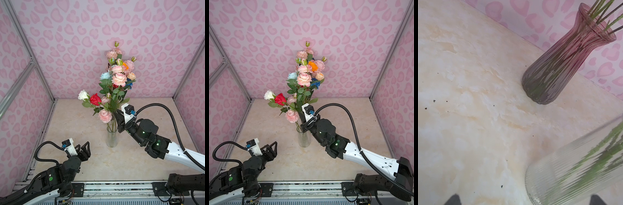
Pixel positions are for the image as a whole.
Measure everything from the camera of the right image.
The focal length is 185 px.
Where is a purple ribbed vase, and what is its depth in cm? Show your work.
Pixel: (563, 58)
Endpoints: (525, 93), (596, 23)
Apparent size = √((596 − 525)² + (93 − 23)²) = 100 px
True size ≈ 21.1 cm
Depth = focal length × true size / apparent size = 185 × 21.1 / 100 = 39.0 cm
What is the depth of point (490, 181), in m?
0.29
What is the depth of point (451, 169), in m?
0.27
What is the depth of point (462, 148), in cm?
29.3
